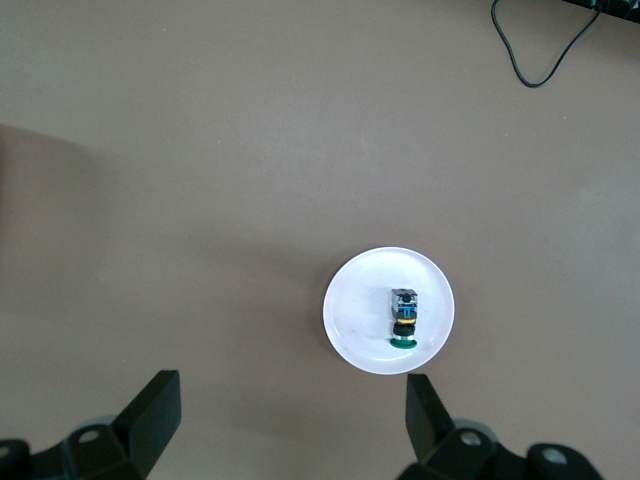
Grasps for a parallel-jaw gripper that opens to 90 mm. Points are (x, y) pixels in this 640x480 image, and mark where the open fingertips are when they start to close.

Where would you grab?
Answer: [[384, 316], [418, 315]]

